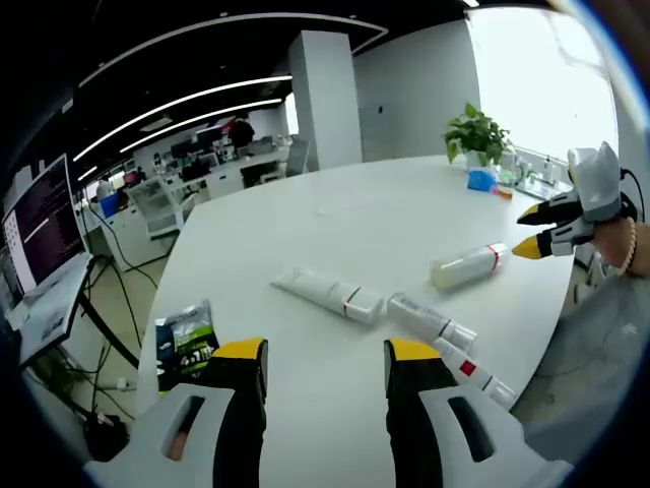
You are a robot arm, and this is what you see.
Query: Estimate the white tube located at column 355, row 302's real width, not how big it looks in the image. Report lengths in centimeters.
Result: about 3.9 cm
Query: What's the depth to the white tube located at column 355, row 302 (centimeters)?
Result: about 25.8 cm
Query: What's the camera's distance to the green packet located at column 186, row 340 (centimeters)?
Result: about 24.5 cm
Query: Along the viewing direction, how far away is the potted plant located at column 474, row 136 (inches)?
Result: about 30.4 in
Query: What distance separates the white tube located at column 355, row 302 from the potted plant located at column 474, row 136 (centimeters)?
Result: about 103.2 cm
